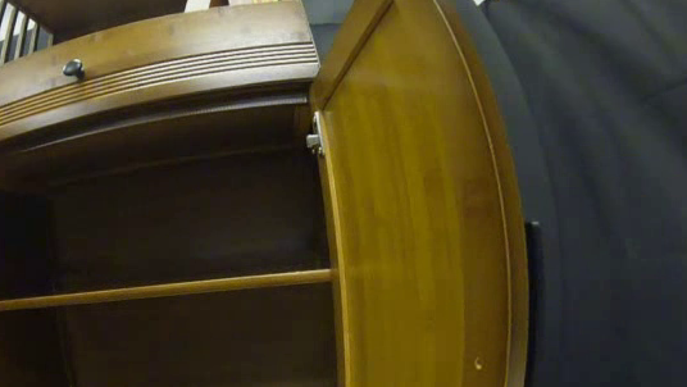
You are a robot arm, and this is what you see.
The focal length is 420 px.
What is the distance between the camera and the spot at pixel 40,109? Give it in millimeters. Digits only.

415

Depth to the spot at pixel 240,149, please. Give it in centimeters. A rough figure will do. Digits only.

77

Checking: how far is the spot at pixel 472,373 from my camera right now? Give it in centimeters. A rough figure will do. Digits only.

16

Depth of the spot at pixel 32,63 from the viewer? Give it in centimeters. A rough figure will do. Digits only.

43

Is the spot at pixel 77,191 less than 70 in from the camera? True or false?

true

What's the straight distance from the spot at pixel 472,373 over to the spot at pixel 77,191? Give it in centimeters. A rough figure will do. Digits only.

89

